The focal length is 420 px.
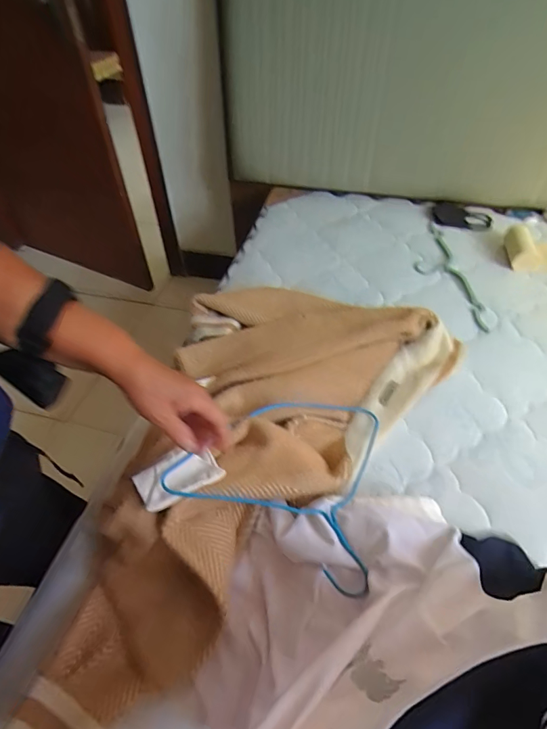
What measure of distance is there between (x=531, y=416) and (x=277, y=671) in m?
0.567

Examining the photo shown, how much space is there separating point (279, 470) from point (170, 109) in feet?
3.905

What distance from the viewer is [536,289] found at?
3.117 feet

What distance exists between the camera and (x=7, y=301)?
0.350m

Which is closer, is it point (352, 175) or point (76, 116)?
point (76, 116)

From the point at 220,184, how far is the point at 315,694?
1.340 meters

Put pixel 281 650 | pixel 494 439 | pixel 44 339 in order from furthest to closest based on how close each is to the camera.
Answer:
pixel 494 439, pixel 281 650, pixel 44 339

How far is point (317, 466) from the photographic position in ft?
1.972

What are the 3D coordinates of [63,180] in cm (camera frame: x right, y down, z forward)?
(-60.5, -53.1, 121.4)

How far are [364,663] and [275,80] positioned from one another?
4.026ft

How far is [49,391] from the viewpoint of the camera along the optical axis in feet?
1.289

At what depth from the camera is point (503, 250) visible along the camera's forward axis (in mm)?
1072

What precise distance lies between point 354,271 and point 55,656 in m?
0.884

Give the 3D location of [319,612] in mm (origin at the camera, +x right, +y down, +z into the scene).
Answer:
(52, 282, 480)

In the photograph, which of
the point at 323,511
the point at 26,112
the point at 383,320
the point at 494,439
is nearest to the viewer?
the point at 323,511

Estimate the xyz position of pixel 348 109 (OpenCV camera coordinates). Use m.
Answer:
(0.194, -0.661, 1.094)

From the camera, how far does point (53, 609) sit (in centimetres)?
54.4

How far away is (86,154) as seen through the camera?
120.9 centimetres

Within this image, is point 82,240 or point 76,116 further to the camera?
point 82,240

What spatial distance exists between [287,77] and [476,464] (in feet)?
3.292

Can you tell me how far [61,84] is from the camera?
3.600ft

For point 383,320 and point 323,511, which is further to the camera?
point 383,320

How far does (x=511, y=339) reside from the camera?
0.857m
